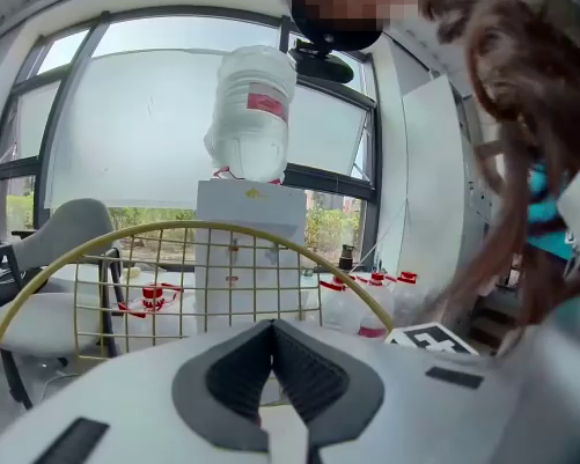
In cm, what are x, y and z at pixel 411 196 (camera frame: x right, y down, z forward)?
(86.5, -25.3, 112.4)

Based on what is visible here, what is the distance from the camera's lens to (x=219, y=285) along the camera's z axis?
43.4 cm

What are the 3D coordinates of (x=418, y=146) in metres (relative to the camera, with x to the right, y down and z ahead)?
(0.919, -0.599, 1.045)

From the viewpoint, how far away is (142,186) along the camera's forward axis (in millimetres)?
858

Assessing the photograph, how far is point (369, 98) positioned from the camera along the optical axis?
1.32 m

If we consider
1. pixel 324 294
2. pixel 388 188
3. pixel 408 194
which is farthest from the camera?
pixel 388 188

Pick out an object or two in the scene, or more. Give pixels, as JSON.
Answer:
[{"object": "water dispenser", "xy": [251, 200]}]

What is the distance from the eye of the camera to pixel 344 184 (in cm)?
129.9

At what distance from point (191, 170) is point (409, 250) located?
1.55 m

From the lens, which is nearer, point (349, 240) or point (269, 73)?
point (269, 73)

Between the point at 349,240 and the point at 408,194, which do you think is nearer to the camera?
the point at 408,194

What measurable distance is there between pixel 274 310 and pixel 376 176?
1.36 meters

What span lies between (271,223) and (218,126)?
1.138 feet

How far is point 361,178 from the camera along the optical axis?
144.0 cm

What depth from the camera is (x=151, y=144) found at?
838mm

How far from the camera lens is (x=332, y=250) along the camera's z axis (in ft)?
4.81

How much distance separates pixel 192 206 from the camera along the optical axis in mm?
991

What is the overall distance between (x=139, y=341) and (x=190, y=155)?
102.6 cm
